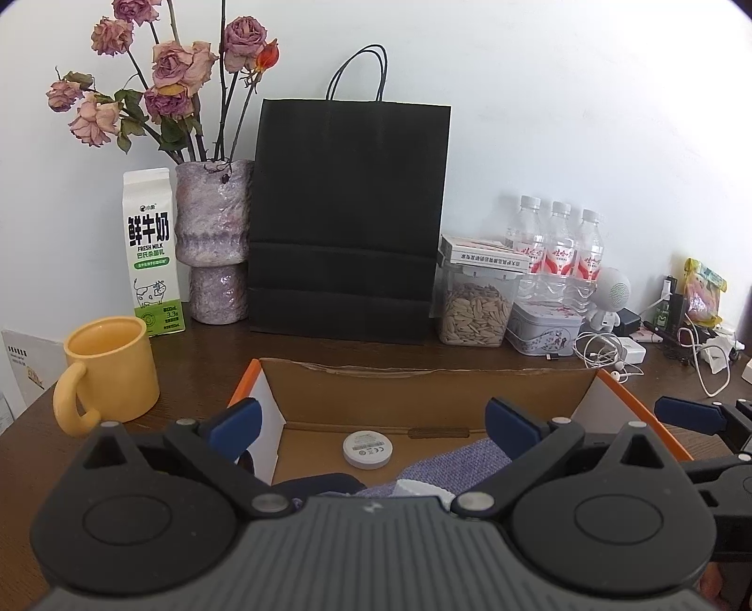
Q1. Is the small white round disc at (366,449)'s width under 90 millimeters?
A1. yes

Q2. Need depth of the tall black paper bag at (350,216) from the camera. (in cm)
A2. 44.2 centimeters, roughly.

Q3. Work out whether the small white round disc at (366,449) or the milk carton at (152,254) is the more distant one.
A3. The milk carton sits farther back.

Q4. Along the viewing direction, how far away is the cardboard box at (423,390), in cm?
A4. About 29.2 centimeters.

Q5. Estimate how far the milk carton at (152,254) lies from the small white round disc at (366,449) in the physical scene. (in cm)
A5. Close to 36.9 centimeters.

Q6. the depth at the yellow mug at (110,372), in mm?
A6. Looks like 244 millimeters.

